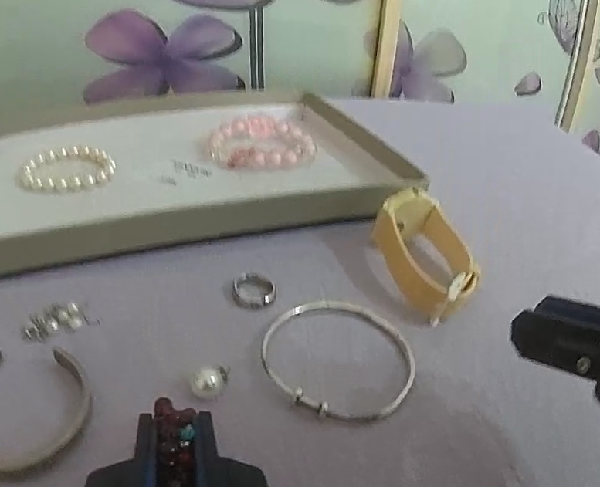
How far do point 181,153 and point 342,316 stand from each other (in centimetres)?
19.4

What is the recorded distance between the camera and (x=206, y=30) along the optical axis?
74.5 cm

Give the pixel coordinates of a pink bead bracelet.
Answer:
(260, 141)

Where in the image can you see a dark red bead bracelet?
(174, 474)

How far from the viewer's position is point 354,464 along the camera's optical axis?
0.17 meters

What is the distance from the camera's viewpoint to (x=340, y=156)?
1.283ft

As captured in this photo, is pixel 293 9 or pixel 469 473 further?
pixel 293 9

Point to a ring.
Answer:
(252, 290)

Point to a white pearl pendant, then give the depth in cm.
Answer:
[205, 380], 17.9 cm

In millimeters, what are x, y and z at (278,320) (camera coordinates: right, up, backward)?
(-10, -36, -223)

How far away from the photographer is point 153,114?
0.40 metres

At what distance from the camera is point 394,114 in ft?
1.72

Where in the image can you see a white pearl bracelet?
[69,169]

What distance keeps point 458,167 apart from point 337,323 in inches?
10.44

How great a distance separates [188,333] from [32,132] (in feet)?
0.85

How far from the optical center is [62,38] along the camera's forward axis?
0.64 metres

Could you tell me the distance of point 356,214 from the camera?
1.000ft

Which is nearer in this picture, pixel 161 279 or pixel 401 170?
pixel 161 279

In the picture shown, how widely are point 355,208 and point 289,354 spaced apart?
0.405ft

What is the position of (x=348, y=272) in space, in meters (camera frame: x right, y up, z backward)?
(0.028, -0.015, -0.267)

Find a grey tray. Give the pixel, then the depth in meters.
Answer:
(178, 239), 0.255 meters

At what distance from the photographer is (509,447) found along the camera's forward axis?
18.5cm

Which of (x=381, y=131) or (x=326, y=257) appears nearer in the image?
(x=326, y=257)
